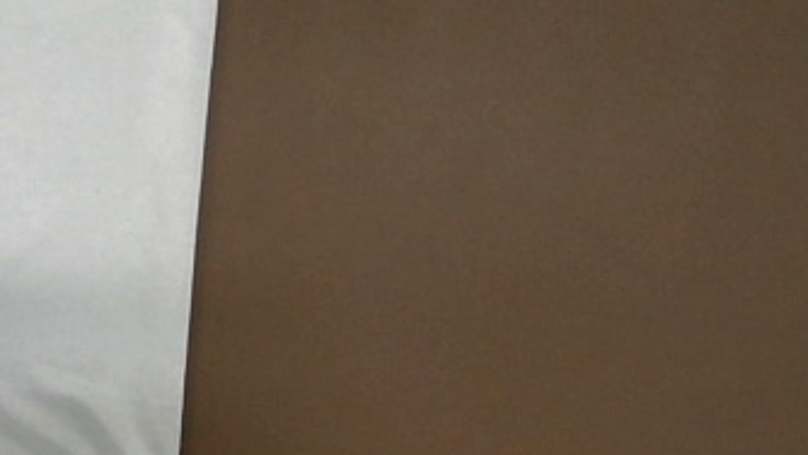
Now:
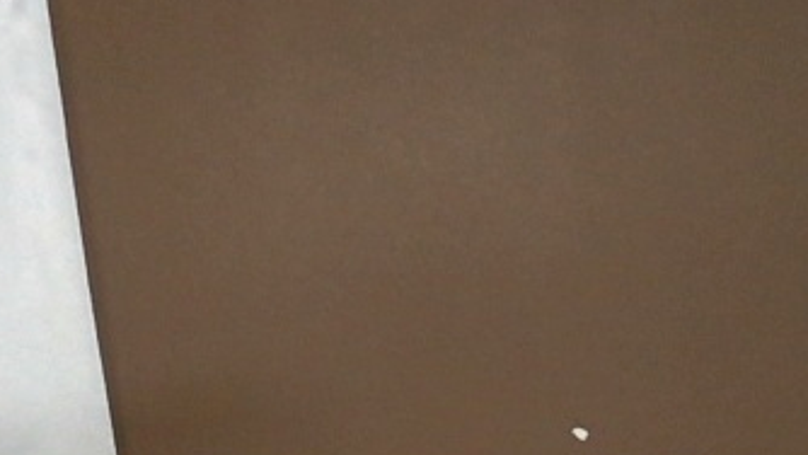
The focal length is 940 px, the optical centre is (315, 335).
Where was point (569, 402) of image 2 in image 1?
[625, 446]
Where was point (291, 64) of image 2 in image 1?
[450, 55]
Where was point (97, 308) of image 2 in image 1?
[200, 249]
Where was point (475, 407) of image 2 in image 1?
[538, 432]
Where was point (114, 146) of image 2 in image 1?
[256, 93]
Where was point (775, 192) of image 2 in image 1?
out of view
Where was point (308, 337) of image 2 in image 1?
[397, 327]
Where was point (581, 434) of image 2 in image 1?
out of view
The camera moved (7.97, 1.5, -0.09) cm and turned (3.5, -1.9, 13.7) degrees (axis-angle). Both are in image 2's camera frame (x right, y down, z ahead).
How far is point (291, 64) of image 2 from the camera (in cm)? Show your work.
In image 1: (450, 55)
Lens distortion: small
Without the rotation = (450, 55) rotated by (-3.5, 1.9, -13.7) degrees = (416, 88)
Parallax in x = 416 - 291 = 125 px
Pixels from centre = 416 - 315 = 101 px
Depth = (focal length × move right - pixels from centre × move ahead) / parallax = (940 × 7.97 - 101 × (-0.09)) / 125 = (7491.8 - (-9.09)) / 125 = 7500.89 / 125 = 60.0 cm
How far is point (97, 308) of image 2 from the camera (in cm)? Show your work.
In image 1: (200, 249)
Lens distortion: small
Without the rotation = (200, 249) rotated by (-3.5, 1.9, -13.7) degrees = (221, 332)
Parallax in x = 221 - 97 = 124 px
Pixels from centre = 221 - 315 = -94 px
Depth = (focal length × move right - pixels from centre × move ahead) / parallax = (940 × 7.97 - (-94) × (-0.09)) / 124 = (7491.8 - 8.46) / 124 = 7483.34 / 124 = 60.3 cm
